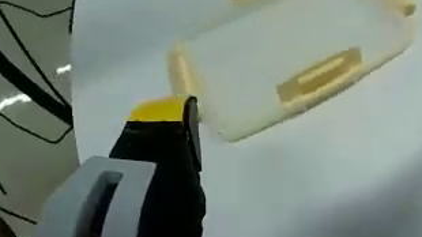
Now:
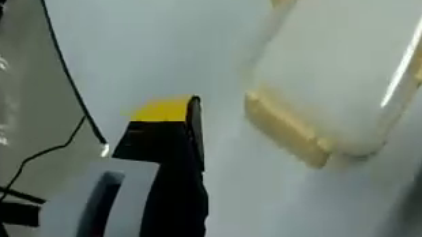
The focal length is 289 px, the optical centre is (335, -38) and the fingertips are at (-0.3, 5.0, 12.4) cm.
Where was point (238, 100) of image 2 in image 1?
[165, 49]
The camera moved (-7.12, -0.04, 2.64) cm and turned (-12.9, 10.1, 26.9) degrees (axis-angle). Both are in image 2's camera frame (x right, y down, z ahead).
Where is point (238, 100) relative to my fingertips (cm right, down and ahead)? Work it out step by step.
Match in image 1: (165, 49)
Lens distortion: too large to triangulate
Depth by eye: about 17.6 cm
Right of the camera: about -6.7 cm
Down from the camera: about 9.5 cm
From the fingertips = (right, down, depth) - fingertips = (-6.7, 9.5, 17.6) - (-0.3, 5.0, 12.4) = (-6.4, 4.5, 5.2) cm
Between the fingers? no
